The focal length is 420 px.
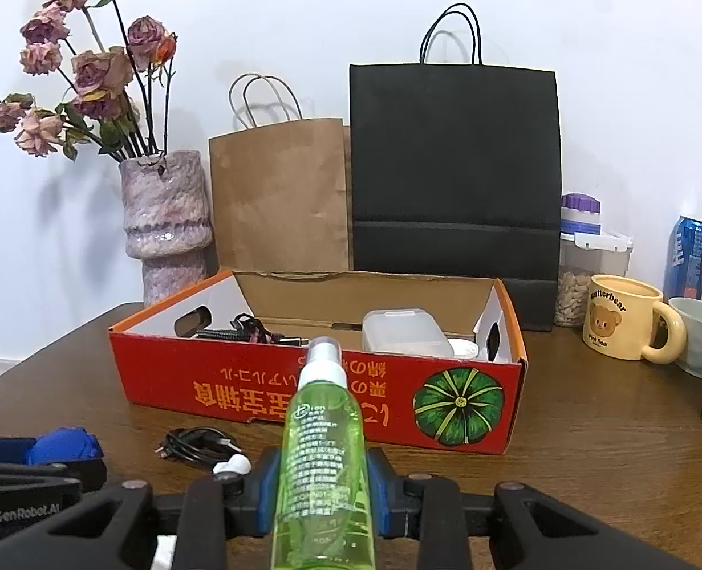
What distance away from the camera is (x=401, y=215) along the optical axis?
1.638 ft

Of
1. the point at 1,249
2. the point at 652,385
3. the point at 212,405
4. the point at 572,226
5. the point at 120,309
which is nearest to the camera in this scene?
the point at 212,405

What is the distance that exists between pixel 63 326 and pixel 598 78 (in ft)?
3.627

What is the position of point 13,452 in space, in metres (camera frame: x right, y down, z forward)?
(-0.199, 0.090, 0.176)

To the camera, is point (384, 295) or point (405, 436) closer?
point (405, 436)

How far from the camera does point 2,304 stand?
78.9 centimetres

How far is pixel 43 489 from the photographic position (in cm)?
11.3

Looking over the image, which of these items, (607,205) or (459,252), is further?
(607,205)

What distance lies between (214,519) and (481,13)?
0.673 meters

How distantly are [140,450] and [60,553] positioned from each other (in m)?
0.262

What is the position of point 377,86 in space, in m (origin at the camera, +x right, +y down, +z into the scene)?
(0.035, -0.241, 0.471)

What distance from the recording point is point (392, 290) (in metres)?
0.485

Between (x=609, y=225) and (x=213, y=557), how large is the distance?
673 millimetres

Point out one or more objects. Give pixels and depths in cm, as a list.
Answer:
- green spray bottle [323,470]: 10.8 cm

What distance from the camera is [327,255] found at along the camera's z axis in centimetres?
56.1

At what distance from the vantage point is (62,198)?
0.692 metres

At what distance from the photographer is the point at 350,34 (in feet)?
1.810

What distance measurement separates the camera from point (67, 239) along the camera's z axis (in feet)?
2.341
